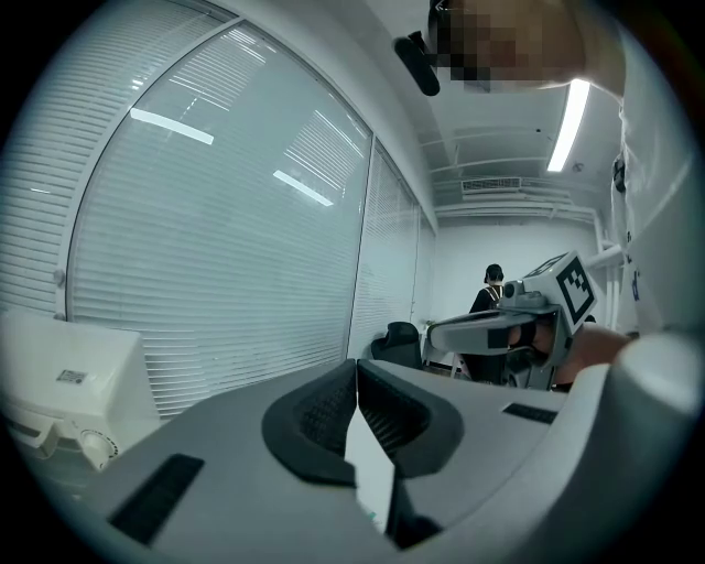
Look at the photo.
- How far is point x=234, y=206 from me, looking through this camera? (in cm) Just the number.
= 39.7
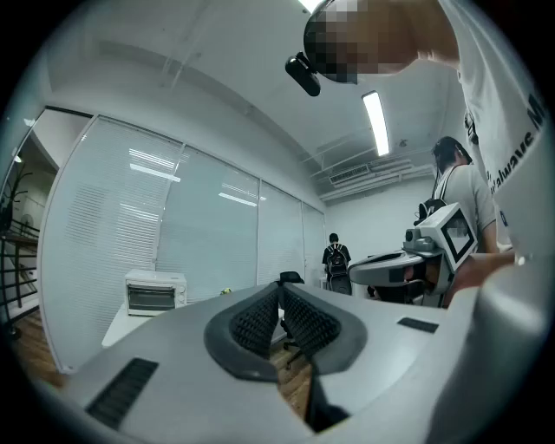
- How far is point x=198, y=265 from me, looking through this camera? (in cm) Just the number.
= 102.1
